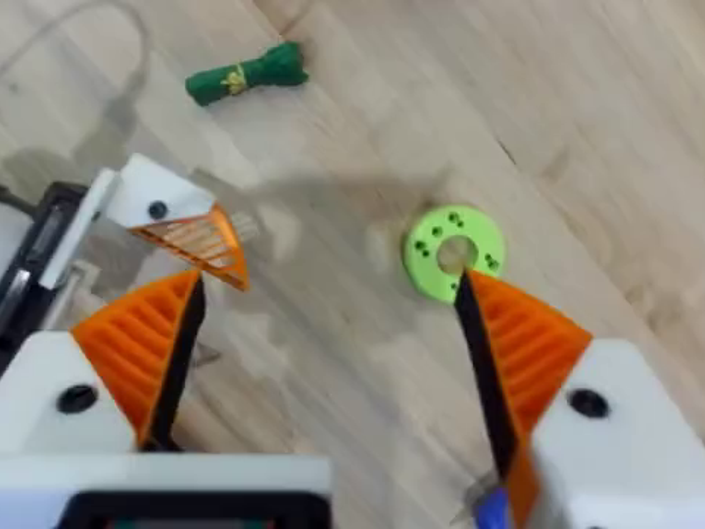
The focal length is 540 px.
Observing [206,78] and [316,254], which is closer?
[206,78]

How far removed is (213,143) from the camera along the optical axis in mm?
461

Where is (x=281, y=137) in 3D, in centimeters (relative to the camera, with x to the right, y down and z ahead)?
(-6.3, -11.2, 46.8)

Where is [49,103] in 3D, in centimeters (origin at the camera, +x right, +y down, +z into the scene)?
(-25.6, -13.6, 43.7)

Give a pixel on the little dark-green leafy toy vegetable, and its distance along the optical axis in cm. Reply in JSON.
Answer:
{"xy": [247, 74], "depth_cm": 43.6}

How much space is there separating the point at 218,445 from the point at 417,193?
0.987 ft

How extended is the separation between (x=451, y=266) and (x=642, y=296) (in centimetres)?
19.2

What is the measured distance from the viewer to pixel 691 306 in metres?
0.542

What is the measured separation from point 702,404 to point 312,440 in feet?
1.286

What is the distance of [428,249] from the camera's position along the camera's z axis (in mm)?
479

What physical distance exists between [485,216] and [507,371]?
356mm

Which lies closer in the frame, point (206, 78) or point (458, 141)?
point (206, 78)

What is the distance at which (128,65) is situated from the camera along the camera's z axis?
0.442m

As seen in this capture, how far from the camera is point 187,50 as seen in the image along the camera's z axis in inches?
17.60

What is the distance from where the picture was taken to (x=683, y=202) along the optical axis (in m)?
0.525

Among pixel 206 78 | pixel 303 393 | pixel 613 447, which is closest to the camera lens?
pixel 613 447

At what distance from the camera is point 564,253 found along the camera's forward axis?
20.38 inches

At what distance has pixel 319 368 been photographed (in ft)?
1.652
